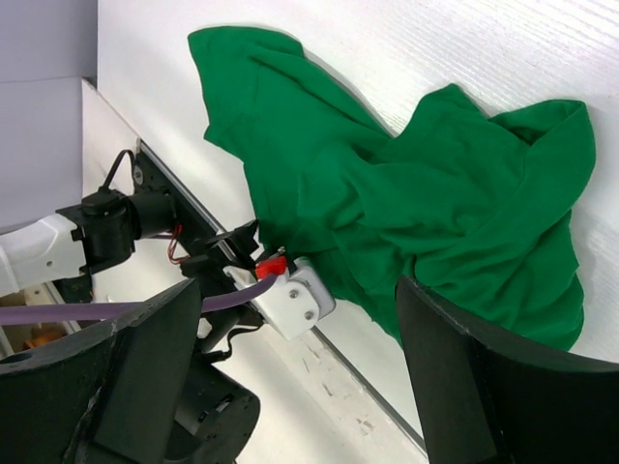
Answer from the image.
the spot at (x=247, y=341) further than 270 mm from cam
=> Yes
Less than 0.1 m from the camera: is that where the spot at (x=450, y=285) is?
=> No
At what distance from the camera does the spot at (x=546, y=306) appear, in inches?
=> About 8.7 in
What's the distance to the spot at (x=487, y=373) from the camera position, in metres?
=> About 0.072 m
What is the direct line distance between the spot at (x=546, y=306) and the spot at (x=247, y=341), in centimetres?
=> About 41.3 cm
